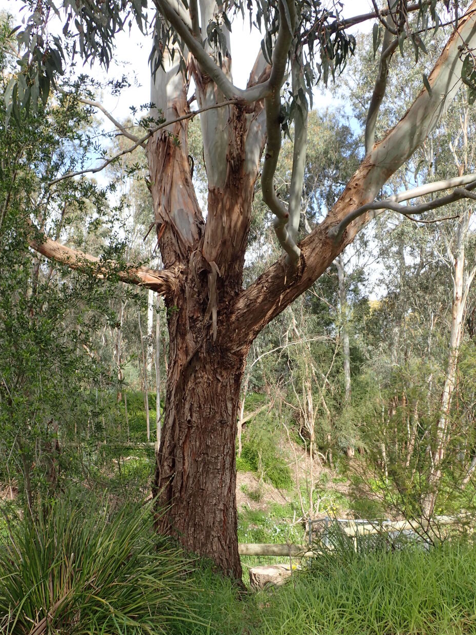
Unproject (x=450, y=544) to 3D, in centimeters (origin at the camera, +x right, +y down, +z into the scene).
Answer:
(138, 147, 362)

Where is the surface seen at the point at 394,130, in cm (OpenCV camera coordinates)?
(109, -130, 389)

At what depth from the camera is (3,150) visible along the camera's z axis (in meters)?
3.11

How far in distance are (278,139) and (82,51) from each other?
145 centimetres

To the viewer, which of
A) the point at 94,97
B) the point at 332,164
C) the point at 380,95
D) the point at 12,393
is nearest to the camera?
the point at 12,393

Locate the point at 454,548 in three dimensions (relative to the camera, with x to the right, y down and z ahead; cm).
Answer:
(138, 146, 353)

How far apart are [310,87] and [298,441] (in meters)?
11.4

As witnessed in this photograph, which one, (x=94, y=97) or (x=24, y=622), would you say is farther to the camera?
(x=94, y=97)

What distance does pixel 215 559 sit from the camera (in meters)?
4.04

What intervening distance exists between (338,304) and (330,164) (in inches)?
188

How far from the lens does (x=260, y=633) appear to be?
9.45ft

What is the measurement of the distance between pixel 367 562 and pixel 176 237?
2674 millimetres

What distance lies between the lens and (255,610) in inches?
131

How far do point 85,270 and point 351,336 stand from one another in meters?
12.7

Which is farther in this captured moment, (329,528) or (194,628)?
(329,528)

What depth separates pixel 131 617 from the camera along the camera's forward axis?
279 centimetres

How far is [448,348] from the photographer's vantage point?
11.3 meters

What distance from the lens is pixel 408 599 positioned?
281 cm

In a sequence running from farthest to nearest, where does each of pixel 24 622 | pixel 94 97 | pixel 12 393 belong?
pixel 94 97 → pixel 12 393 → pixel 24 622

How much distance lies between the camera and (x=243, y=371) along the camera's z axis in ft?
14.1

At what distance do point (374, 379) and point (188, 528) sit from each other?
8.43 metres

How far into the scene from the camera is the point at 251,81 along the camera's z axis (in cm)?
451

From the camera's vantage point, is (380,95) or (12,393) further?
(380,95)
